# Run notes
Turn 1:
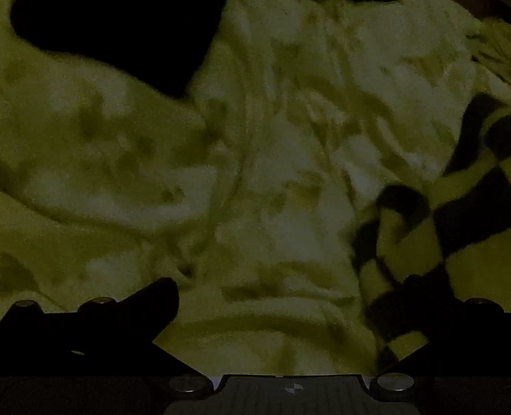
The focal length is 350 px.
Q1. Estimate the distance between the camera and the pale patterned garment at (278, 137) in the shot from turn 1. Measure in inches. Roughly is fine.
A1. 14 inches.

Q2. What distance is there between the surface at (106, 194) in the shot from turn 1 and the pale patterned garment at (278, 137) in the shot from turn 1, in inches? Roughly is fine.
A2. 8 inches.

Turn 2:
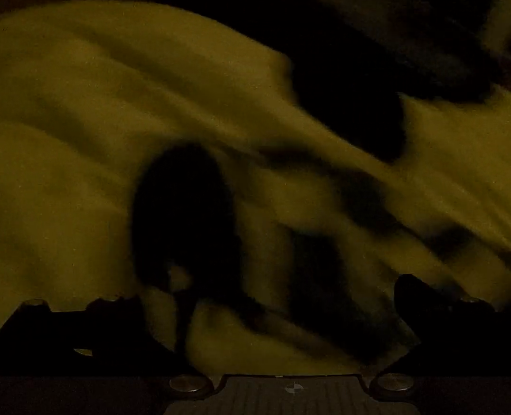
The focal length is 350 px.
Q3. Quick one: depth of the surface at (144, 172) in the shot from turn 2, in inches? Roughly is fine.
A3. 9 inches.

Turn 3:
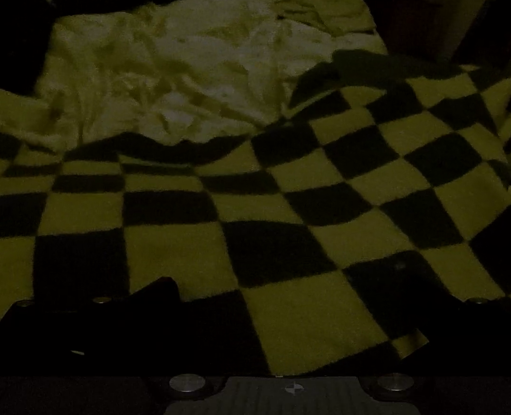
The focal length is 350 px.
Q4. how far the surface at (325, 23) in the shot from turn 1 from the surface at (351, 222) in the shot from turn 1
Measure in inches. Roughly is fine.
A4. 14 inches.

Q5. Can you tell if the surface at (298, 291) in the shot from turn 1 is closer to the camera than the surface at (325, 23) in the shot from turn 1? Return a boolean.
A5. True

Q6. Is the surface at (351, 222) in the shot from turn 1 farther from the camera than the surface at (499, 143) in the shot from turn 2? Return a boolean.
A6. False

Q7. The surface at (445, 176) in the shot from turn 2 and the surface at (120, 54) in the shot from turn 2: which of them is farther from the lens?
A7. The surface at (445, 176) in the shot from turn 2.

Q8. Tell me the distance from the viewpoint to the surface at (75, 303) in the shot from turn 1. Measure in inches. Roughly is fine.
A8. 6 inches.

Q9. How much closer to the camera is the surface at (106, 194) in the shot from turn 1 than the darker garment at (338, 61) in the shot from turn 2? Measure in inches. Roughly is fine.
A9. 9 inches.

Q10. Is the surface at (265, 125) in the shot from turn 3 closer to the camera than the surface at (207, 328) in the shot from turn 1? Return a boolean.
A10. False

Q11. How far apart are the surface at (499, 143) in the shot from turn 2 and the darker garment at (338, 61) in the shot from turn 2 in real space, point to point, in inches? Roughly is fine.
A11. 20 inches.

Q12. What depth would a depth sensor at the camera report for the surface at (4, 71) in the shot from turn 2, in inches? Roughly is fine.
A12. 10 inches.

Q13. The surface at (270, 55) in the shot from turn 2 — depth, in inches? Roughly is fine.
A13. 17 inches.

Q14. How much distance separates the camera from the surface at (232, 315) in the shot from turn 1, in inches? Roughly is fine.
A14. 7 inches.

